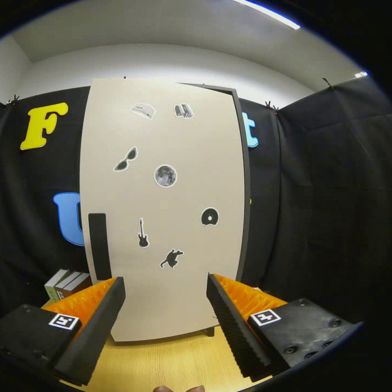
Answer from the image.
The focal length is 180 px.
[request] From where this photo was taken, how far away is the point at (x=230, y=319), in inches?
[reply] 3.2 in from the camera.
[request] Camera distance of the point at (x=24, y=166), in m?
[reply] It's about 0.575 m away.
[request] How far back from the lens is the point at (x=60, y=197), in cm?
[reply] 63.5 cm, roughly.
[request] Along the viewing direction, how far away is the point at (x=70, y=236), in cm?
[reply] It's roughly 64.8 cm from the lens.
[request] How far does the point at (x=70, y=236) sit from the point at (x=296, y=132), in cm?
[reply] They're about 155.4 cm apart.
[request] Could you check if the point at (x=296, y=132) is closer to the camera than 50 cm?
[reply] No.
